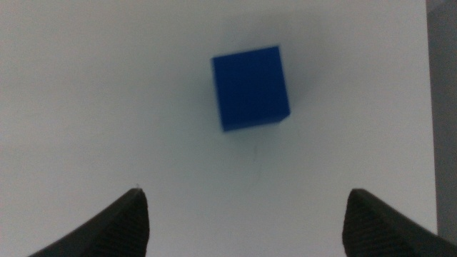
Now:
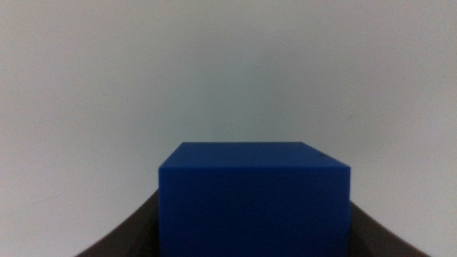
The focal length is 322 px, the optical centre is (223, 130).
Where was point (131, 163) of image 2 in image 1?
[151, 112]
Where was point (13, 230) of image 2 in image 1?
[74, 164]
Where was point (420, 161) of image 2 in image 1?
[338, 95]
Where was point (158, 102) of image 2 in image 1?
[167, 72]
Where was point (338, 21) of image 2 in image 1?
[274, 13]
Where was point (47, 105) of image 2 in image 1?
[96, 79]
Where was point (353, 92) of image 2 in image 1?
[289, 55]
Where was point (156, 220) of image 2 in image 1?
on the gripper
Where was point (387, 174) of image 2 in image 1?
[318, 106]
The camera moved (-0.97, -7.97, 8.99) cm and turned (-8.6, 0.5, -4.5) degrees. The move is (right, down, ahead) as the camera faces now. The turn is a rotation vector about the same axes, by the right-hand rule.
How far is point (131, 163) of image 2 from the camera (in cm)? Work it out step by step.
In image 1: (151, 112)
Lens distortion: small
Without the rotation = (151, 112) rotated by (8.6, -0.5, 4.5) degrees = (150, 57)
Shift in y = 57 − 163 = -106 px
Pixels from centre = 57 − 130 = -73 px
Depth = (focal length × move down − pixels from centre × move ahead) / shift = (322 × (-7.97) − (-73) × 8.99) / (-106) = (-2566.34 − (-656.27)) / (-106) = -1910.07 / (-106) = 18.0 cm
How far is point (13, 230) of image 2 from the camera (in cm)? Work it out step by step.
In image 1: (74, 164)
Lens distortion: small
Without the rotation = (74, 164) rotated by (8.6, -0.5, 4.5) degrees = (71, 104)
Shift in y = 104 − 230 = -126 px
Pixels from centre = 104 − 130 = -26 px
Depth = (focal length × move down − pixels from centre × move ahead) / shift = (322 × (-7.97) − (-26) × 8.99) / (-126) = (-2566.34 − (-233.74)) / (-126) = -2332.6 / (-126) = 18.5 cm
